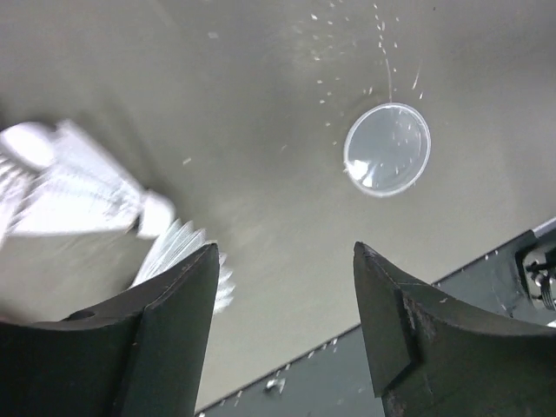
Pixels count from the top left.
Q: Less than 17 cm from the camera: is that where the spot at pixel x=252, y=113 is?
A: no
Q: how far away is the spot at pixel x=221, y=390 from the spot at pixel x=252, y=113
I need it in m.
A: 0.230 m
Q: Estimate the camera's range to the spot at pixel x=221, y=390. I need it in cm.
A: 28.8 cm
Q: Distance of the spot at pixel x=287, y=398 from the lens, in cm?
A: 30.3 cm
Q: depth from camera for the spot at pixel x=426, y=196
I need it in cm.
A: 27.1 cm
